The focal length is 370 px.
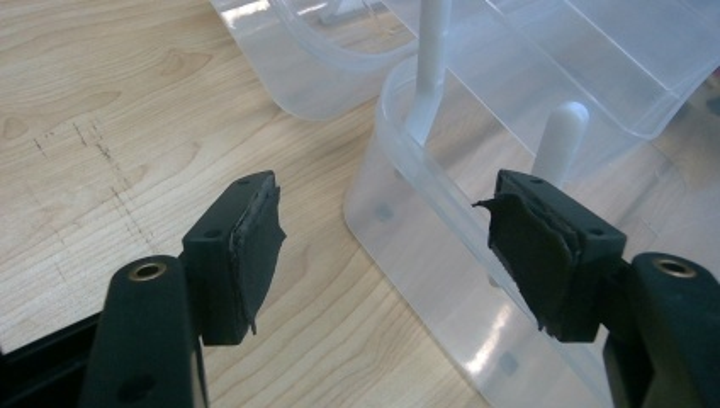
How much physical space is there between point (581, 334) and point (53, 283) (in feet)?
0.751

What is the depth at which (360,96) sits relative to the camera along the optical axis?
28.7cm

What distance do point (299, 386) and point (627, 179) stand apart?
1.051 ft

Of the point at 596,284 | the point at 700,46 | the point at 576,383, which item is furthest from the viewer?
the point at 576,383

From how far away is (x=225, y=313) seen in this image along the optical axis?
0.249 feet

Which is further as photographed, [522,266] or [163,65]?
[163,65]

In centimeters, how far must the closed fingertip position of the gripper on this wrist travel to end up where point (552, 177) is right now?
5.9

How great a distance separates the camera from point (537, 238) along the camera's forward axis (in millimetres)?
84

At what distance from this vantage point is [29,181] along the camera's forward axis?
0.666ft

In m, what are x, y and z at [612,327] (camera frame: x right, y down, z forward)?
(0.049, 0.024, 0.072)

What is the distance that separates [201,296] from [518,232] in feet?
0.246

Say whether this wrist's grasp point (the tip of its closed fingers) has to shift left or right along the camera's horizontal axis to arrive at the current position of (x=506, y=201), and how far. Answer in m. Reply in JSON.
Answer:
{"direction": "right", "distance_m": 0.034}

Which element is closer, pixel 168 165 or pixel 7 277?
pixel 7 277

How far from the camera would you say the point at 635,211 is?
0.309m

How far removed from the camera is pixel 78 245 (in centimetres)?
19.5

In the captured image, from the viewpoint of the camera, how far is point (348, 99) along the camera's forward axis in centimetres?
28.4

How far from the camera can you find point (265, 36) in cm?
29.0

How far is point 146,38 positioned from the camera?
26.1 centimetres

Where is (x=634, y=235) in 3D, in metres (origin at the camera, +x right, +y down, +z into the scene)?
(0.222, 0.025, 0.296)

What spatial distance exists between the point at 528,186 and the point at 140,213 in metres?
0.205

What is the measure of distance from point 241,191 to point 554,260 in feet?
0.244

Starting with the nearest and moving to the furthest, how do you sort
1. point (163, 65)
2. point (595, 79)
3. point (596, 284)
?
point (596, 284), point (595, 79), point (163, 65)

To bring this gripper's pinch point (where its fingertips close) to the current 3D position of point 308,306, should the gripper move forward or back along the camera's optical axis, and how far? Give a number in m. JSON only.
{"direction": "forward", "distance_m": 0.102}

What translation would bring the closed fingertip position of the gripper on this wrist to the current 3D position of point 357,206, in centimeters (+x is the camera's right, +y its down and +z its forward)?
(-0.6, 0.6, 13.1)

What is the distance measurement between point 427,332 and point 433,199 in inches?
4.23

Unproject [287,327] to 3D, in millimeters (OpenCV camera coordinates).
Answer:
(-40, 67, 202)

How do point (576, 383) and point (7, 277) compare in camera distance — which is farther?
point (576, 383)
